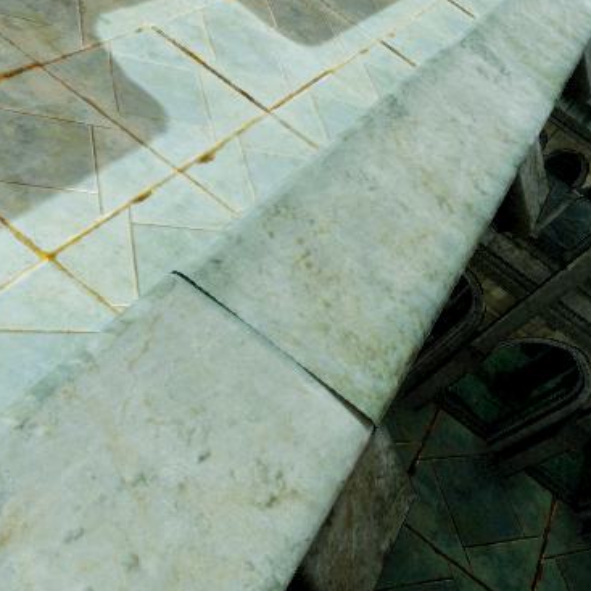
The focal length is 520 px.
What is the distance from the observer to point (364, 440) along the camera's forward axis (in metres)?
1.56

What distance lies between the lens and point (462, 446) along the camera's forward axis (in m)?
15.1

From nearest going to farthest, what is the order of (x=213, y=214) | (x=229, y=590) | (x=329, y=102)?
(x=229, y=590)
(x=213, y=214)
(x=329, y=102)

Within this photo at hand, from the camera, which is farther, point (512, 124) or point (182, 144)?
point (512, 124)

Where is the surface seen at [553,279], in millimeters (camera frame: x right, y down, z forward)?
(5429, -277, 11358)

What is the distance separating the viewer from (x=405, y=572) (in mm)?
12111

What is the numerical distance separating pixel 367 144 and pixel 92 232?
1349 mm

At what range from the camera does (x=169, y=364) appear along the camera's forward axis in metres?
1.45

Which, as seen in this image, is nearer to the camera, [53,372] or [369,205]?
[53,372]

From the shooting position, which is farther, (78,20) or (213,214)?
(78,20)

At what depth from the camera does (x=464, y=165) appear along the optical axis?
2.77m

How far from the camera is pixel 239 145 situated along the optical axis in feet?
10.4

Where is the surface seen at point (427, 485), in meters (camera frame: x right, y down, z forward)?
(3.58, 5.24, 13.85)

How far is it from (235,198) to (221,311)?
137 centimetres

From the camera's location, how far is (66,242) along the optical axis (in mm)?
2281

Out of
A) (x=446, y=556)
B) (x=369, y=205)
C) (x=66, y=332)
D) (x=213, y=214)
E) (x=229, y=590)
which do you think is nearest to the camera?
(x=229, y=590)

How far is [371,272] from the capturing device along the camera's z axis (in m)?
2.01

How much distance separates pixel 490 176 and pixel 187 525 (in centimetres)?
235

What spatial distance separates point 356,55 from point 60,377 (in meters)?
3.94

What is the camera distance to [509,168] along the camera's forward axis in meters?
2.93

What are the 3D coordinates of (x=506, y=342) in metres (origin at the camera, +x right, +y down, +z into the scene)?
(5.23, 1.23, 13.13)

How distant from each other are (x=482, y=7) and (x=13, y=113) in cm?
552

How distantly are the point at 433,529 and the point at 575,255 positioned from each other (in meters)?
7.50
